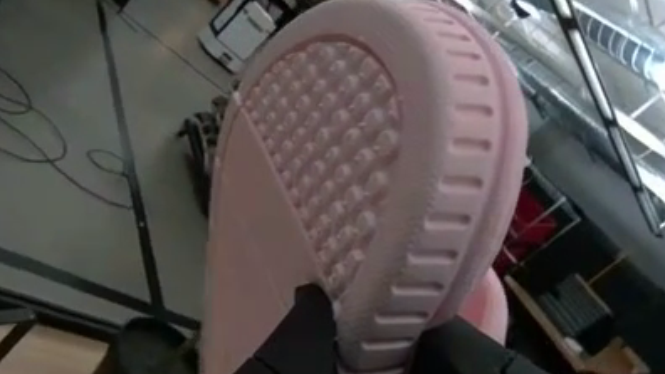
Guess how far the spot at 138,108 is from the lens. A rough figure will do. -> approx. 379 centimeters
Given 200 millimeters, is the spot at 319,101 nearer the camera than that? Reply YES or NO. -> YES
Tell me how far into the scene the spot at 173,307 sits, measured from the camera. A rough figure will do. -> approx. 252 centimeters
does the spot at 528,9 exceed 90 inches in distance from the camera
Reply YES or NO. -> YES
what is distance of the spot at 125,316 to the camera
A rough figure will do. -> approx. 219 centimeters
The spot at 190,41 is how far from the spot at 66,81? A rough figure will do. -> approx. 222 centimeters
